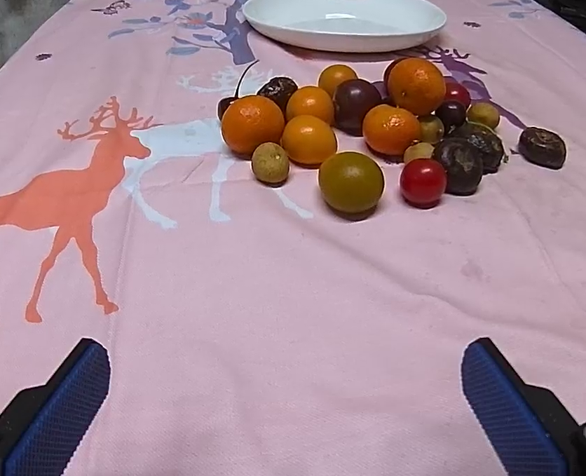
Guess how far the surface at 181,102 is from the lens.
373mm
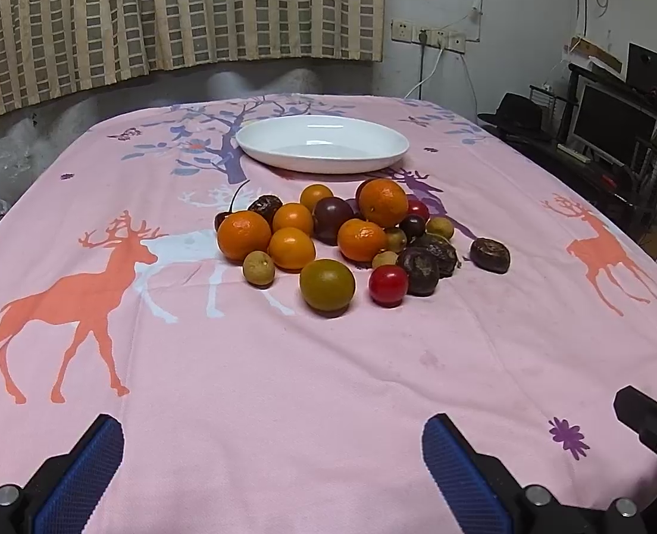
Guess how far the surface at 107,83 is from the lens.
891mm
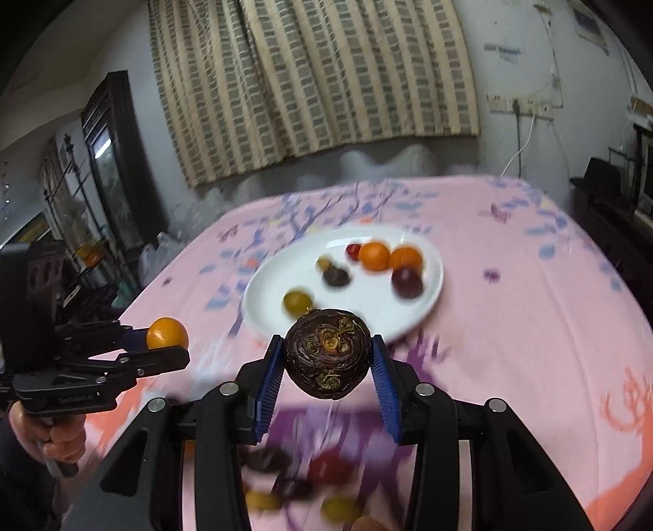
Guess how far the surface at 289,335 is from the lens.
112mm
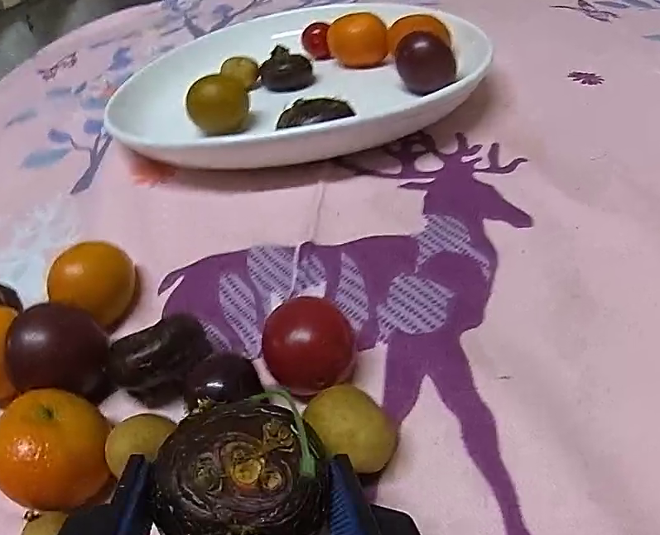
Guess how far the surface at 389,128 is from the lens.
234mm
